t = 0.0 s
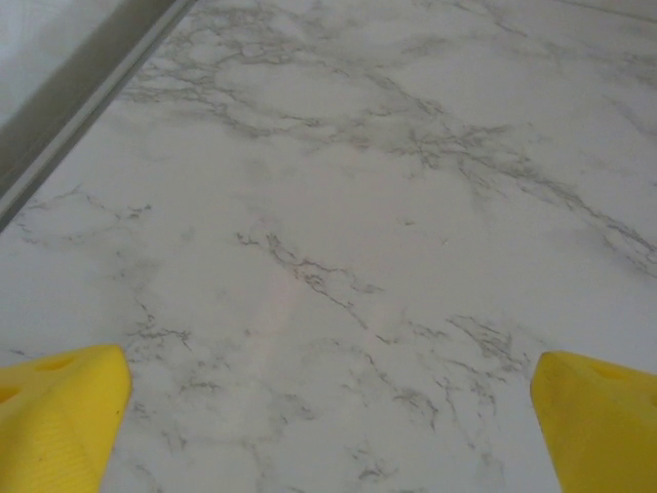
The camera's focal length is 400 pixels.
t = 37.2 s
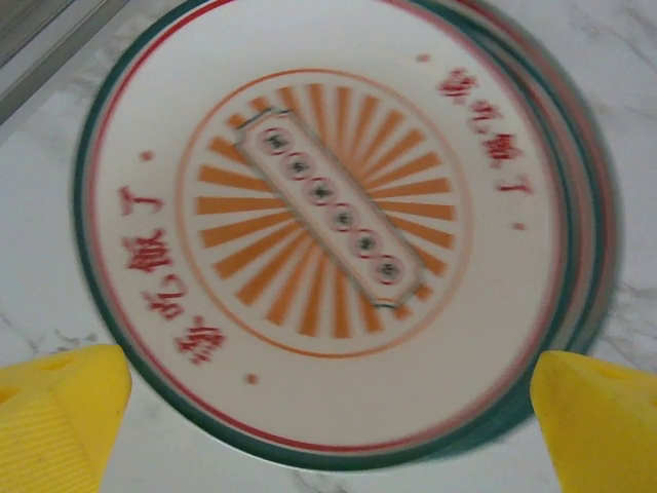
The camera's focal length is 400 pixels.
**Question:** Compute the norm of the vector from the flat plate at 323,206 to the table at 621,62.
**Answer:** It comes to 20.9cm.

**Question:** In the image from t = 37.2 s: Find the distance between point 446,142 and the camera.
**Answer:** About 16.7cm from the camera.

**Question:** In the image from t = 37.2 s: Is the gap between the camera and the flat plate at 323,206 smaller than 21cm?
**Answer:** yep

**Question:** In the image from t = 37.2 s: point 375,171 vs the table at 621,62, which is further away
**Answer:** The table at 621,62 sits farther back.

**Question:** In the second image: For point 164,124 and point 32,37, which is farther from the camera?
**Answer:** Probably point 32,37.

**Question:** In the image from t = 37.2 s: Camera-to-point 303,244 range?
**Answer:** About 14.5cm.

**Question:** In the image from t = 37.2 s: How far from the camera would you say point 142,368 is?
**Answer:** Looks like 11.2cm.

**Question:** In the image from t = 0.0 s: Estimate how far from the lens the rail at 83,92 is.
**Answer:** It's roughly 33.2cm from the lens.

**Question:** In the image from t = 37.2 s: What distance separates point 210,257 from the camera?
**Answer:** Roughly 13.5cm from the viewpoint.

